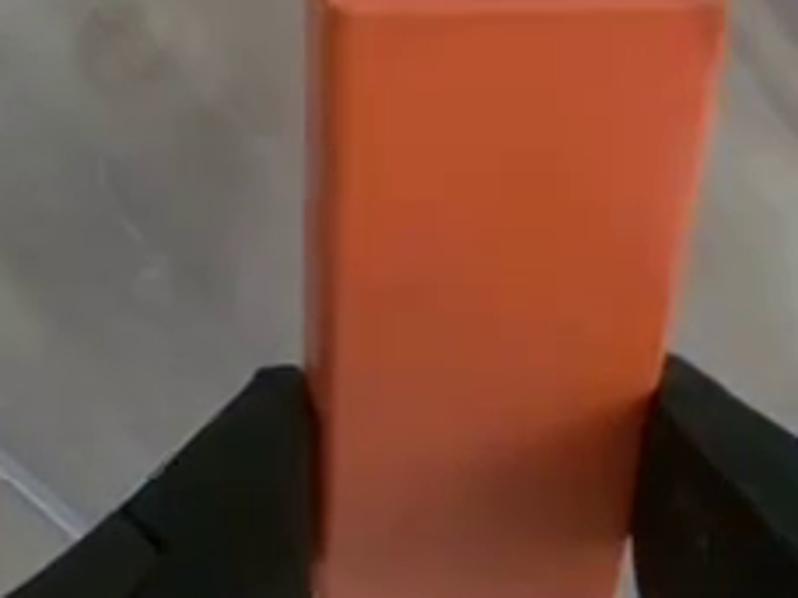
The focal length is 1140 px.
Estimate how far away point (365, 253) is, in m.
0.088
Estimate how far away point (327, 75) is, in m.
0.084
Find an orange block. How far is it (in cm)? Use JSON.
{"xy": [516, 68], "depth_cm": 8.2}
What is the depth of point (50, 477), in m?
0.161
